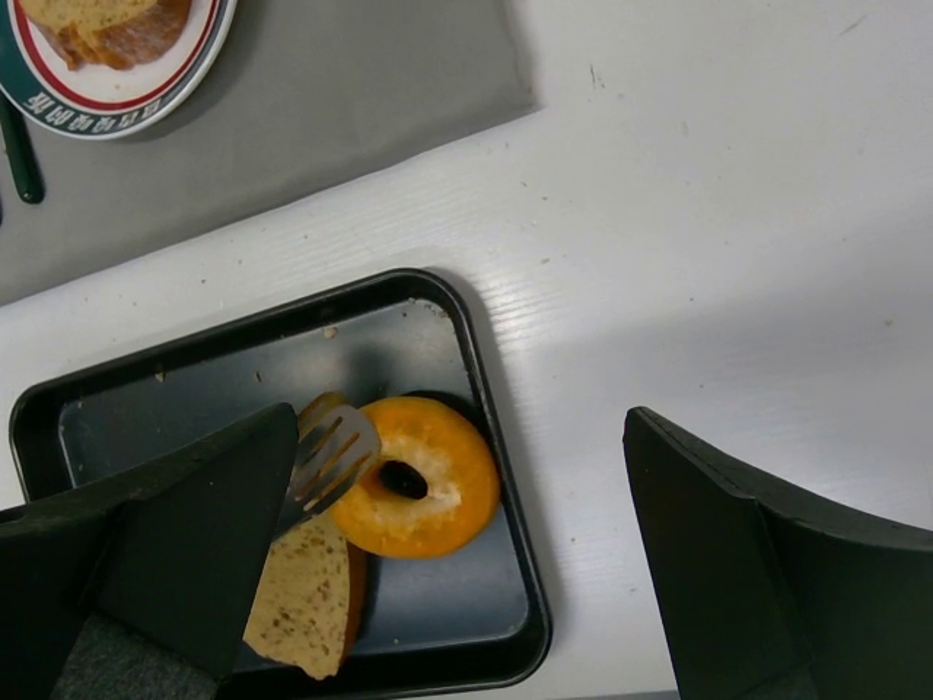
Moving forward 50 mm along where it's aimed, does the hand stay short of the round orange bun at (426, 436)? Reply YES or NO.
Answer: YES
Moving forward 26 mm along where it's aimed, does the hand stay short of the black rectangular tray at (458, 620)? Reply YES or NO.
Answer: NO
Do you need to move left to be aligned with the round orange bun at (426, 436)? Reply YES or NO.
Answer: YES
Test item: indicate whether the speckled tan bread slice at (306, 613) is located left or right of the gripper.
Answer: The speckled tan bread slice at (306, 613)? left.
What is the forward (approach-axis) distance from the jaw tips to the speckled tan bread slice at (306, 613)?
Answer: Roughly 15 mm ahead of the tips.
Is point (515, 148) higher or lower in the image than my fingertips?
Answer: In the image, point (515, 148) appears higher than the fingertips.
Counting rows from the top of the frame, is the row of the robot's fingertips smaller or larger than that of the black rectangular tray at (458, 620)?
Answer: The row number is smaller for the robot's fingertips.
